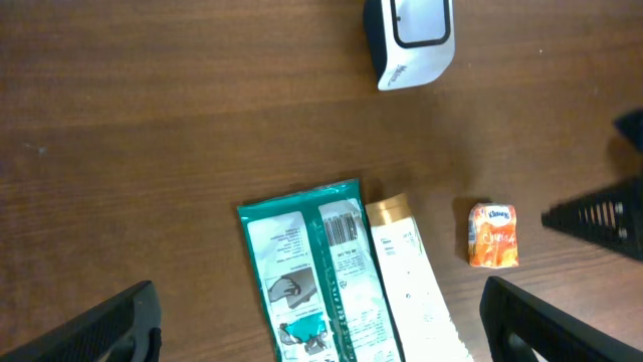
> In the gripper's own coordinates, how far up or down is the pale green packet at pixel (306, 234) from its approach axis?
You'd move 5.5 inches down.
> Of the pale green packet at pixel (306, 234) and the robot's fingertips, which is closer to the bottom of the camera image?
The robot's fingertips are closer to the bottom edge than the pale green packet at pixel (306, 234).
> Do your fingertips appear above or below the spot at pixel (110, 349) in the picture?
The fingertips appear above the spot at pixel (110, 349) in the picture.
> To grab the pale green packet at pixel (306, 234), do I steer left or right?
My answer: left.
